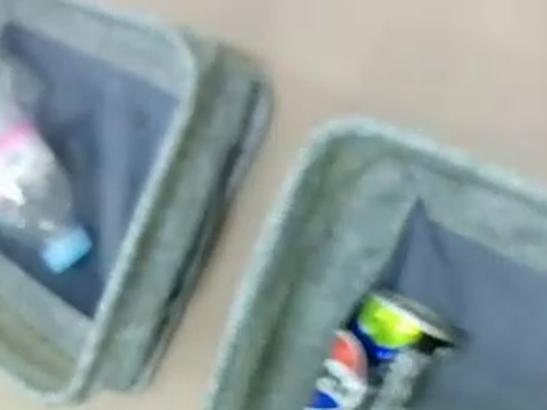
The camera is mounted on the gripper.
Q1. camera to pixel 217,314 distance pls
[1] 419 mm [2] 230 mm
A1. [1] 419 mm

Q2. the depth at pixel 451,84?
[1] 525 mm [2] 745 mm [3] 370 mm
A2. [3] 370 mm

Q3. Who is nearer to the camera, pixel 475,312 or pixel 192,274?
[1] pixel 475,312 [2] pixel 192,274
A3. [1] pixel 475,312

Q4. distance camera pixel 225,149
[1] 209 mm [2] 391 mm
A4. [2] 391 mm

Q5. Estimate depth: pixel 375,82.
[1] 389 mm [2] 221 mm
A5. [1] 389 mm

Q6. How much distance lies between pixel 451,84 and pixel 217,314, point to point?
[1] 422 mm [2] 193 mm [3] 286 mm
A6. [2] 193 mm

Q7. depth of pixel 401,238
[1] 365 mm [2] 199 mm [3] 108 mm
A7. [1] 365 mm

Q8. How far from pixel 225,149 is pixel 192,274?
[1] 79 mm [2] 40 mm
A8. [1] 79 mm

